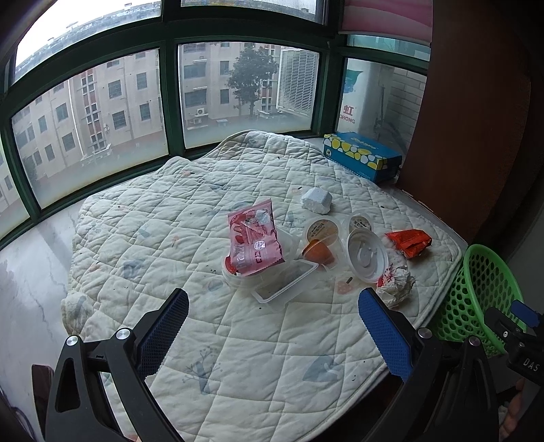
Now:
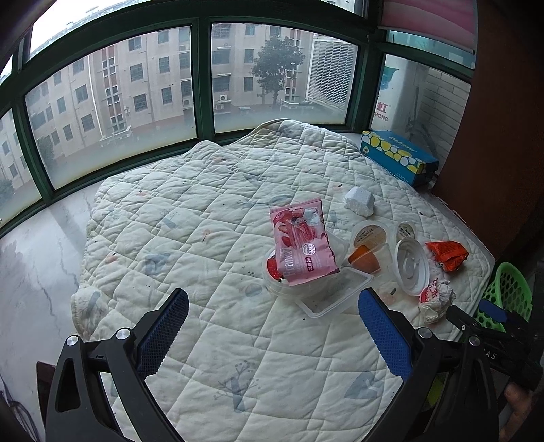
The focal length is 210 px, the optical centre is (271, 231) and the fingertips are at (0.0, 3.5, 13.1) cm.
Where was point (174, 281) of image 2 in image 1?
[148, 281]
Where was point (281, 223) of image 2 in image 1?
[236, 224]
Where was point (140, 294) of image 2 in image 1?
[119, 295]
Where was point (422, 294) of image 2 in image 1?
[379, 280]
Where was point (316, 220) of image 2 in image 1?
[265, 219]
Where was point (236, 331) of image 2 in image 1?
[200, 321]
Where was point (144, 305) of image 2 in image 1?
[123, 304]
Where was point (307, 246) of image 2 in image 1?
[258, 242]
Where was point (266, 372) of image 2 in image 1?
[226, 356]
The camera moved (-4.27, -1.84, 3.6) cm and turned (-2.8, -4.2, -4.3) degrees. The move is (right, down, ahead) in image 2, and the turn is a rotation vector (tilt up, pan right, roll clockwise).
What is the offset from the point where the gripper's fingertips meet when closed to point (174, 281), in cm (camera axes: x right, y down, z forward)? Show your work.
In image 1: (148, 281)
Lens distortion: too large to triangulate
Depth ≈ 26.8 cm
Right of the camera ≈ -13.7 cm
Down from the camera ≈ 7.0 cm
Offset = (right, down, depth) − fingertips = (-13.7, 7.0, 26.8) − (0.0, 3.5, 13.1) = (-13.7, 3.5, 13.7) cm
Between the fingers? no
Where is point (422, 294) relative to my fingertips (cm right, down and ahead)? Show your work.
In image 1: (379, 280)
Lens distortion: too large to triangulate
Depth ≈ 24.2 cm
Right of the camera ≈ 22.4 cm
Down from the camera ≈ 9.4 cm
Offset = (right, down, depth) − fingertips = (22.4, 9.4, 24.2) − (0.0, 3.5, 13.1) = (22.4, 5.9, 11.1) cm
Between the fingers? no
